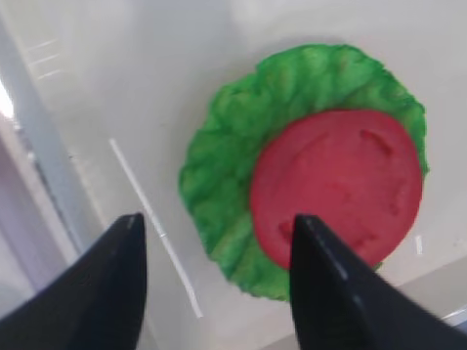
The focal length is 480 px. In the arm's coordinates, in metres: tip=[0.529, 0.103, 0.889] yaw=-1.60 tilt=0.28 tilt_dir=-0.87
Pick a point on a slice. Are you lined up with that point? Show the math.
Slice: pixel (343, 166)
Spot straight below the gripper: (169, 142)
Gap right in the image: about 0.073 m
Gap up in the image: about -0.009 m
Image right, in the arm's axes = (cos(yaw), sin(yaw)) = (cos(-1.60), sin(-1.60)) = (-0.029, -1.000)
Image up, in the arm's axes = (-sin(yaw), cos(yaw)) = (1.000, -0.029)
Move = gap right * image right + gap up * image up = 0.073 * (-0.029, -1.000) + (-0.009) * (1.000, -0.029) = (-0.011, -0.073) m
Target = tip + move = (0.529, 0.103) + (-0.011, -0.073) = (0.518, 0.030) m
Length of the move = sqrt((-0.011)^2 + (-0.073)^2) = 0.074 m
Lined up (within 0.02 m)? 0.074 >= 0.02, so no
